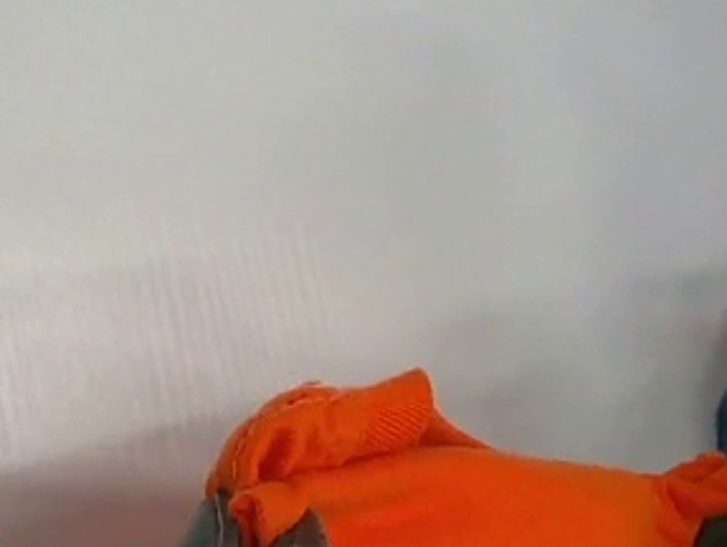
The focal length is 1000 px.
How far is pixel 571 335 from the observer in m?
0.389

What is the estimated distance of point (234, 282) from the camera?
260 mm

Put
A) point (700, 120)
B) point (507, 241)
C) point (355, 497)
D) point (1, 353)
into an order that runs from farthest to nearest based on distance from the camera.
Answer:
point (700, 120) → point (507, 241) → point (1, 353) → point (355, 497)

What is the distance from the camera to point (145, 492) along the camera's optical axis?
8.86 inches

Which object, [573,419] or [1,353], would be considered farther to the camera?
[573,419]

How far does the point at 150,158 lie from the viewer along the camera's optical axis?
248 millimetres

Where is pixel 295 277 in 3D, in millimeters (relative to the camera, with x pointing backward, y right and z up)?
(-279, -19, -2)

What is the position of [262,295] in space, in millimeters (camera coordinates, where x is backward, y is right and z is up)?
(-267, -27, -6)

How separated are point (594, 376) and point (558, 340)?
0.028m

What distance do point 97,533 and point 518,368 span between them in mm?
184

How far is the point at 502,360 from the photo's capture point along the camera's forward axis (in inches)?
13.76

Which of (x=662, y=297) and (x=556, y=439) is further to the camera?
(x=662, y=297)

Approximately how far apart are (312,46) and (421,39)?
58mm

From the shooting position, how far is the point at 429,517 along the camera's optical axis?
0.553 ft

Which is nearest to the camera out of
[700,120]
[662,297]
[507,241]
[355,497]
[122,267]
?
[355,497]

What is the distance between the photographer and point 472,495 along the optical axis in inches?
7.02

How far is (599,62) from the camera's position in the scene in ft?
1.477

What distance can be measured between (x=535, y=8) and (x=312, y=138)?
0.523 ft

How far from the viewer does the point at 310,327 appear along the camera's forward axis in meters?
0.279

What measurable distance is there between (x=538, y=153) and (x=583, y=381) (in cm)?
9.0

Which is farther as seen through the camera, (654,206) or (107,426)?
(654,206)

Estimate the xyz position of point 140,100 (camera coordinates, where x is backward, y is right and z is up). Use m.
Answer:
(-0.249, -0.055, 0.042)

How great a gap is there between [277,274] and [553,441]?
0.145m
